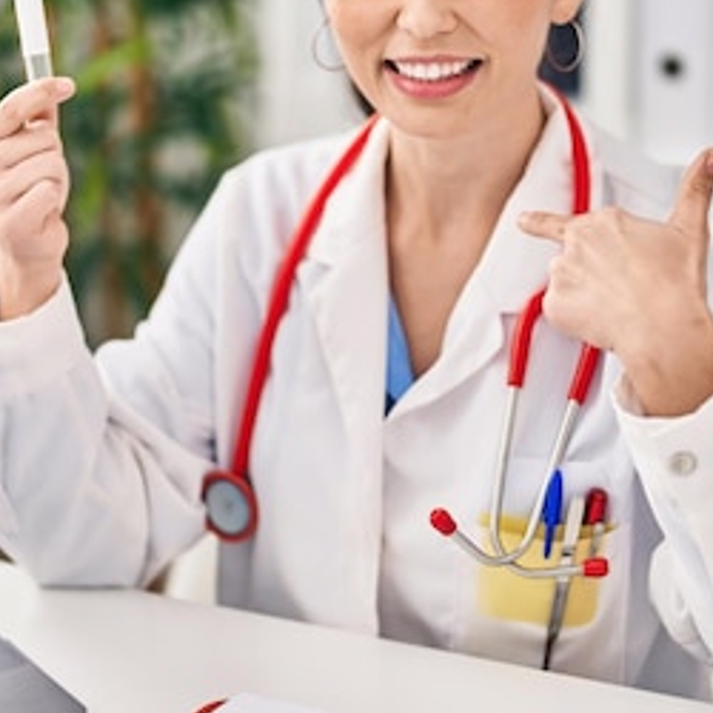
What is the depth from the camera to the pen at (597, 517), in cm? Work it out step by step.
Edge pixels: (601, 488), (590, 554)
True span parallel to the image plane: about 4.8 cm
Span in pixels = sqrt((601 - 590)^2 + (554 - 488)^2) = 67 px
Focal length: about 2090 px
Depth = focal length * true span / span in pixels = 2090 * 4.8 / 67 = 149.7 cm
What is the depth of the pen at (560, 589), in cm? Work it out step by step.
Edge pixels: (553, 486), (550, 669)
True span parallel to the image plane: about 13.1 cm
Span in pixels = sqrt((553 - 550)^2 + (669 - 486)^2) = 183 px
Depth = focal length * true span / span in pixels = 2090 * 13.1 / 183 = 149.6 cm
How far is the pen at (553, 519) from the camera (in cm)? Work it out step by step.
Edge pixels: (552, 473), (551, 555)
True span parallel to the image plane: about 5.8 cm
Span in pixels = sqrt((552 - 551)^2 + (555 - 473)^2) = 82 px
Depth = focal length * true span / span in pixels = 2090 * 5.8 / 82 = 147.8 cm
